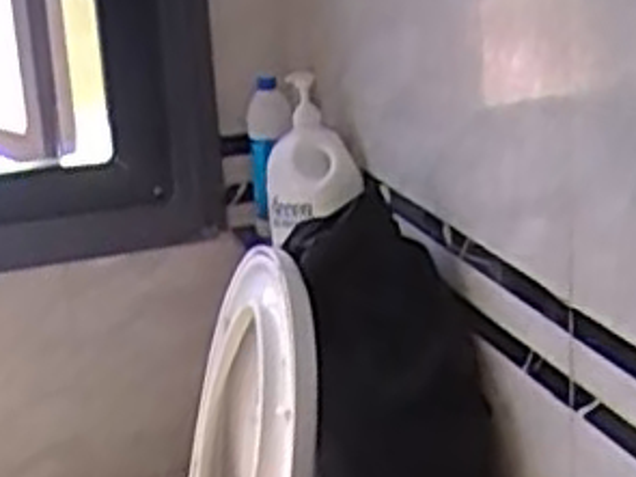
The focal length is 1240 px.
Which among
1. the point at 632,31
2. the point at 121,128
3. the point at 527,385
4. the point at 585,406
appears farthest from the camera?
the point at 121,128

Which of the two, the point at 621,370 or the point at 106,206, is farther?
the point at 106,206

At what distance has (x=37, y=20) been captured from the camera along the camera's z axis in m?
1.737

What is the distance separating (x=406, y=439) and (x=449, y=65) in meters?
0.368

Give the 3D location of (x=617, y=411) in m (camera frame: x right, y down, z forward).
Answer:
(0.246, 0.142, 1.013)

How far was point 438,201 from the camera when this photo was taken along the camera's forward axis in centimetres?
130.7

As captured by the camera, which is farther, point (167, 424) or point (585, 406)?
point (167, 424)

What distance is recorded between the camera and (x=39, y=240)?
5.558ft

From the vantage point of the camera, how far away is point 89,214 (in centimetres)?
169.7

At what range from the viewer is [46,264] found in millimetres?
1701

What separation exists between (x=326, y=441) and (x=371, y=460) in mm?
50

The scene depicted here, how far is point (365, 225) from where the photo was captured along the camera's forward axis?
135.7cm

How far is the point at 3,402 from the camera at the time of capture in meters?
1.747

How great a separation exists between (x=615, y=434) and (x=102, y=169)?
3.001ft

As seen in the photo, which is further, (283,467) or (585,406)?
(283,467)

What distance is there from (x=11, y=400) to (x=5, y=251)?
0.215 meters

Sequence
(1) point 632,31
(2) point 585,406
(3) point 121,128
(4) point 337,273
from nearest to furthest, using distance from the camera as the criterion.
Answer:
(1) point 632,31
(2) point 585,406
(4) point 337,273
(3) point 121,128

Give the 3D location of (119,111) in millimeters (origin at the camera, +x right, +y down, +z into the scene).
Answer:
(-273, -176, 1715)

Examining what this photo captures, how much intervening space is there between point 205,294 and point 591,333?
2.564 ft

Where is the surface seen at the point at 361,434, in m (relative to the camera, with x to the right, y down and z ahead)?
(0.042, 0.190, 1.205)

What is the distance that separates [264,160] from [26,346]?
430 mm

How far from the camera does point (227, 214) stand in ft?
5.665

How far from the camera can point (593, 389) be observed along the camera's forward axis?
104.4 cm
